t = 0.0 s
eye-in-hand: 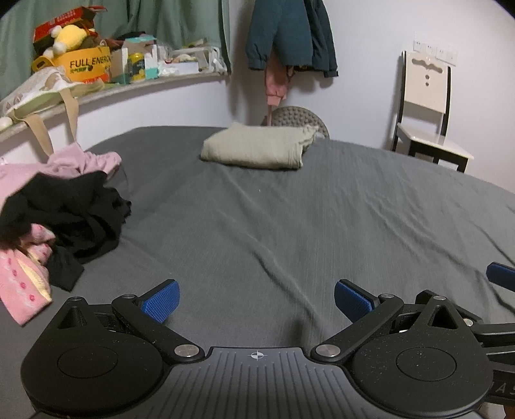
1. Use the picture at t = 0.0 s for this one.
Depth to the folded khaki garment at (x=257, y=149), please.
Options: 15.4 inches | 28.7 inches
15.4 inches
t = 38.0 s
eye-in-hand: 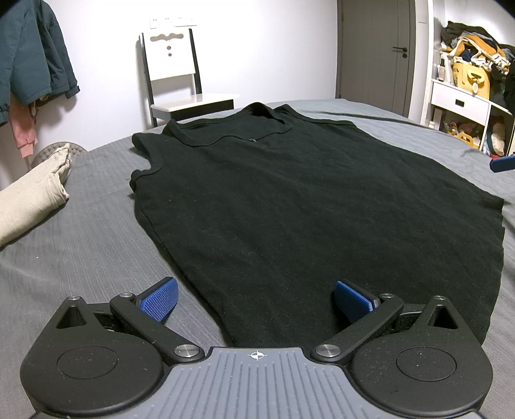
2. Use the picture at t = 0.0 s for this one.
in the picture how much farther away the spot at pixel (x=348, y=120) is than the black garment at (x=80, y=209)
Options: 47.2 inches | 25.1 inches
47.2 inches
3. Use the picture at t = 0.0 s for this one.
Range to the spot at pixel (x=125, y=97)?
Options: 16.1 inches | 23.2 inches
23.2 inches
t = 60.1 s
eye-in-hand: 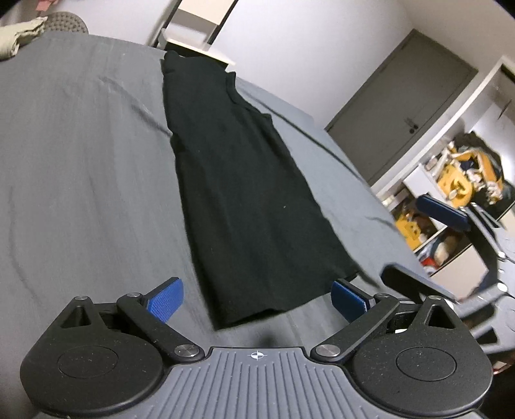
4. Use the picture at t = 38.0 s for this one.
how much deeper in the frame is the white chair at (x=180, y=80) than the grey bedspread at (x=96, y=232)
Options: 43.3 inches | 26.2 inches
43.3 inches
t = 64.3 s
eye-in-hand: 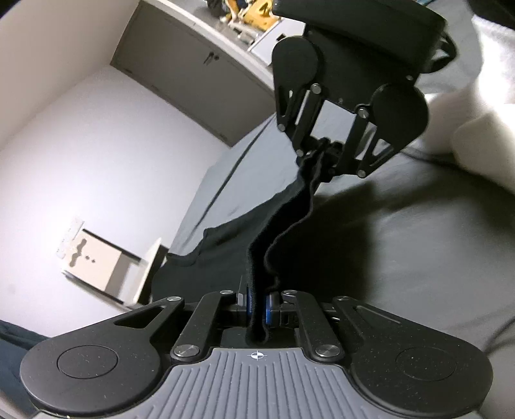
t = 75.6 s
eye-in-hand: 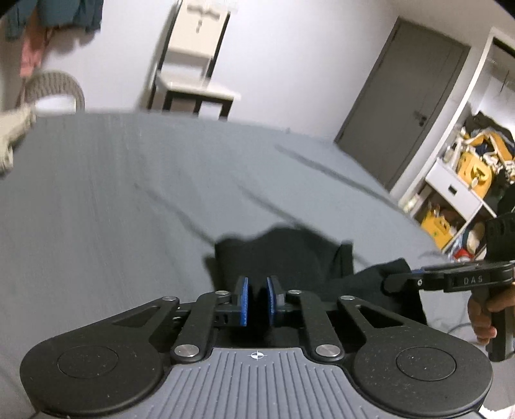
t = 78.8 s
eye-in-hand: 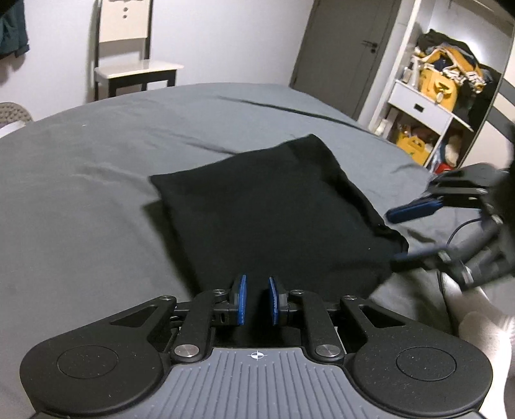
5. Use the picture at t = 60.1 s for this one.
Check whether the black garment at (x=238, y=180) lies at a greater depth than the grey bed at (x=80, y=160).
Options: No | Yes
Yes
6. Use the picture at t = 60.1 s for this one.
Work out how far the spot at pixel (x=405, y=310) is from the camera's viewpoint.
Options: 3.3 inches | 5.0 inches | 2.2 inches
3.3 inches
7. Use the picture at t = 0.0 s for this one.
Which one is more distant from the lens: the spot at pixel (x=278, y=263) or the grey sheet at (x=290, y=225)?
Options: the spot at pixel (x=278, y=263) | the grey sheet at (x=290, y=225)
the grey sheet at (x=290, y=225)
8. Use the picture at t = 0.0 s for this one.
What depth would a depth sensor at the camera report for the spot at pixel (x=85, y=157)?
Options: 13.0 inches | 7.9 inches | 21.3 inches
13.0 inches
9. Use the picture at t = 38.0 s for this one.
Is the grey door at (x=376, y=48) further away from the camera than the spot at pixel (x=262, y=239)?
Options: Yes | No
Yes
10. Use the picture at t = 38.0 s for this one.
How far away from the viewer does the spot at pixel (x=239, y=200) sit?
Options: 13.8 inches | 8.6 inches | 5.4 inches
8.6 inches
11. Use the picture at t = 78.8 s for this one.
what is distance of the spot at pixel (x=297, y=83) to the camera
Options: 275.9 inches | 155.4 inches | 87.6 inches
87.6 inches
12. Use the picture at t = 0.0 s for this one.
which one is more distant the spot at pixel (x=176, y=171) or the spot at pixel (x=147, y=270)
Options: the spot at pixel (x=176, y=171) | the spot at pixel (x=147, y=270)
the spot at pixel (x=176, y=171)
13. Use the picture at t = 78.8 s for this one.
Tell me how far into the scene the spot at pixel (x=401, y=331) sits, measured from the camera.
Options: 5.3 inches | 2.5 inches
2.5 inches
